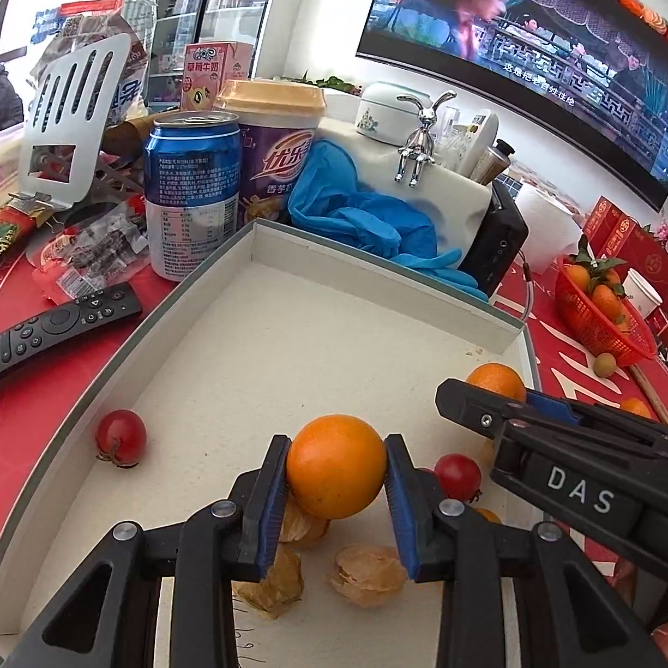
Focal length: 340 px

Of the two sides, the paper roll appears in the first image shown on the right.
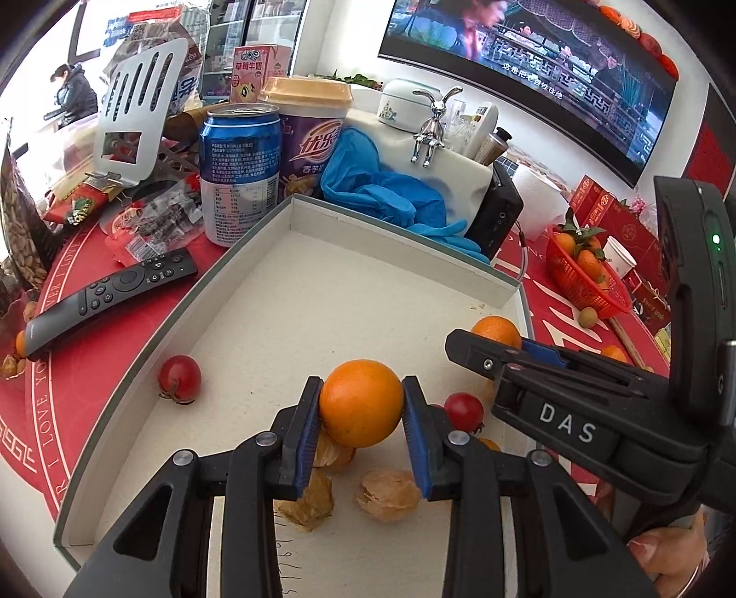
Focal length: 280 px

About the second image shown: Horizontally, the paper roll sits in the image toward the right.
